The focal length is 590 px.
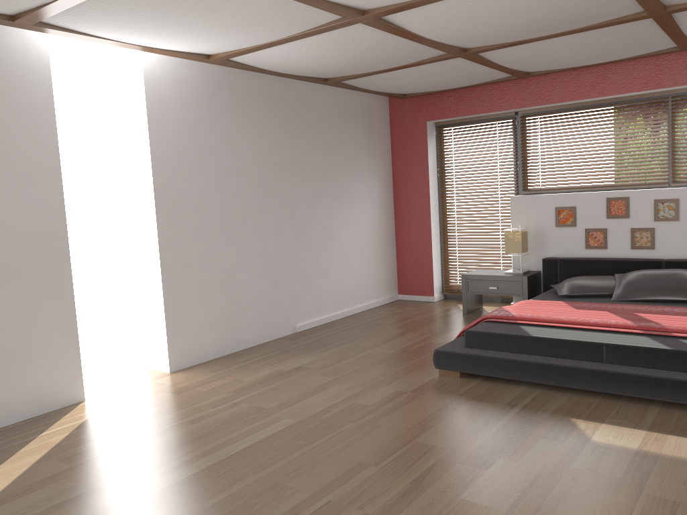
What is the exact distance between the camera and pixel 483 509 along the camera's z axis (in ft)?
7.87

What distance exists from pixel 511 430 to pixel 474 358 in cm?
86

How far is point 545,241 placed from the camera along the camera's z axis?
239 inches

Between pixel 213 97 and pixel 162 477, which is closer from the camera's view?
pixel 162 477

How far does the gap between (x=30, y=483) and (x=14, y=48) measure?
2.58 meters

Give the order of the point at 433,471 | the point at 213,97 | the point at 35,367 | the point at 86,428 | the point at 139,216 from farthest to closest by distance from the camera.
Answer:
the point at 213,97 > the point at 139,216 > the point at 35,367 > the point at 86,428 > the point at 433,471

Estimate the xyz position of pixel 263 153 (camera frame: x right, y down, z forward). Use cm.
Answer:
(-73, -95, 544)

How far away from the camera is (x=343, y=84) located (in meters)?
5.72

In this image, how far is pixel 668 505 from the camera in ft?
7.73

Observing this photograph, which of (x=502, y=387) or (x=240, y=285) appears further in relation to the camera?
(x=240, y=285)

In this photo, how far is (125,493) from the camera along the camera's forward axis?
2.72 metres

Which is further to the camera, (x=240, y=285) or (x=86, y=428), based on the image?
(x=240, y=285)

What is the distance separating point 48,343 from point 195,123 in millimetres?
2031

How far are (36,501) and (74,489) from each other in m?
0.16

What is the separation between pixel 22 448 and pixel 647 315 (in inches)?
158

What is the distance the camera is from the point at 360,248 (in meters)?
6.69

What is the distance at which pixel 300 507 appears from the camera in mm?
2499

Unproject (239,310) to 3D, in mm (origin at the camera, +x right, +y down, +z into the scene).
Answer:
(-917, 463, 5228)

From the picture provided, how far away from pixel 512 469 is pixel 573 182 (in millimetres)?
4187

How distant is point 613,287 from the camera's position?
508 cm

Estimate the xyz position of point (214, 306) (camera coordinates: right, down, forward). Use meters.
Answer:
(-1.09, 0.41, 5.00)

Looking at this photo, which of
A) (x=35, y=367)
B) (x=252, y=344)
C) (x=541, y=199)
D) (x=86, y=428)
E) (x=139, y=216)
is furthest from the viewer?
(x=541, y=199)

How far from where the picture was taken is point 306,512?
2.46 m
